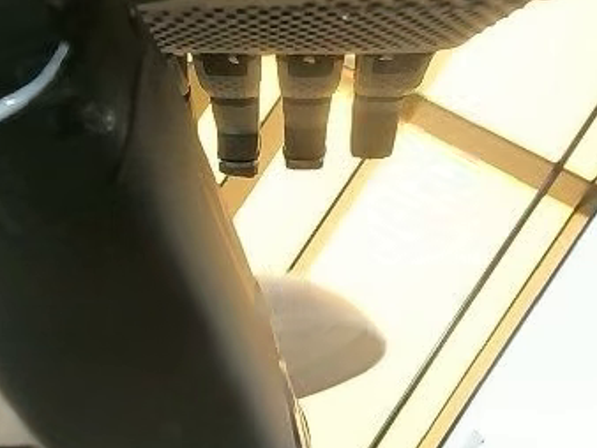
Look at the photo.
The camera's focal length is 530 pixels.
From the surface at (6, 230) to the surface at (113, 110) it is 1.8 centimeters.
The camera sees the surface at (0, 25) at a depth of 5.0 centimeters.
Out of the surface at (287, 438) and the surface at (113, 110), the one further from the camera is the surface at (287, 438).
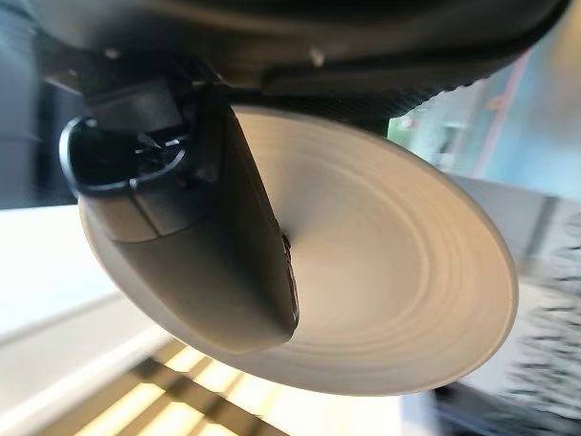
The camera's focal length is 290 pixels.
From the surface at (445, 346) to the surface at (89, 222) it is 17.3 centimeters.
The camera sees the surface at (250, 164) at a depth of 6.7 centimeters.
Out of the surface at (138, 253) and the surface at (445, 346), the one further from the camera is the surface at (445, 346).
